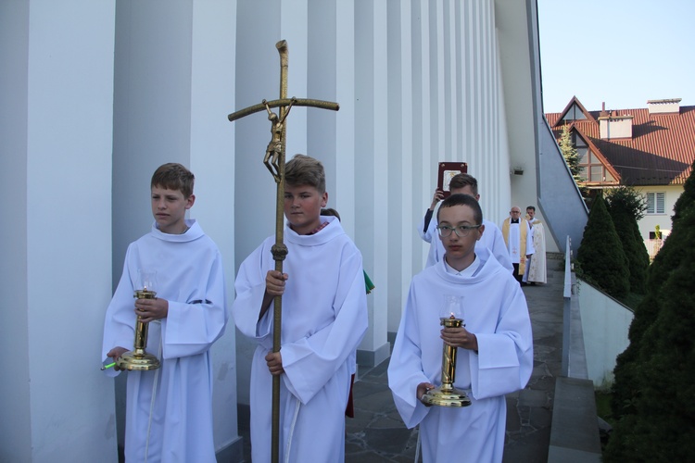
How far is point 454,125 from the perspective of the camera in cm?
1294

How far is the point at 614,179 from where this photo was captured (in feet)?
141

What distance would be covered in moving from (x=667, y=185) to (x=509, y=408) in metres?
46.2

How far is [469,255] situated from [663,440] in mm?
1190

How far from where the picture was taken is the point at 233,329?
4.33m

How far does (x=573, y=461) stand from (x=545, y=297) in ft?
36.3

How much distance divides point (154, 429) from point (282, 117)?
5.85 ft

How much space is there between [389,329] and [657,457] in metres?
5.85

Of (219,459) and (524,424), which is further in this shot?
(524,424)

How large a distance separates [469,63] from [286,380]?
46.3 ft

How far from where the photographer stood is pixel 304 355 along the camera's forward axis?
2832mm

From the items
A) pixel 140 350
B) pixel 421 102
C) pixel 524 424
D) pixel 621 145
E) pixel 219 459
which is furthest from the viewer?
pixel 621 145

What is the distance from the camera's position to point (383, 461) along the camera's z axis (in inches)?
167

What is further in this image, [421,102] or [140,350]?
[421,102]

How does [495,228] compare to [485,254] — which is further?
[495,228]

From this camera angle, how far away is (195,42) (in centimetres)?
395

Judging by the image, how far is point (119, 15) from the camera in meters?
4.21

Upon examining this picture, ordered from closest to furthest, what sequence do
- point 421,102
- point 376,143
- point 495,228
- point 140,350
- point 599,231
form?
point 140,350 → point 495,228 → point 376,143 → point 421,102 → point 599,231

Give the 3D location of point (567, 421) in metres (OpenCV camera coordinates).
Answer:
(1.49, 1.29, 3.93)

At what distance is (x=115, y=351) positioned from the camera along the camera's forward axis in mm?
2980

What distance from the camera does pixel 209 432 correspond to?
128 inches

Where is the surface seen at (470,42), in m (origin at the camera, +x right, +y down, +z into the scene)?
(3.30, -5.09, 15.59)

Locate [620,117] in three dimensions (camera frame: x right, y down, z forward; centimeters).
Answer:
(2382, -999, 5066)
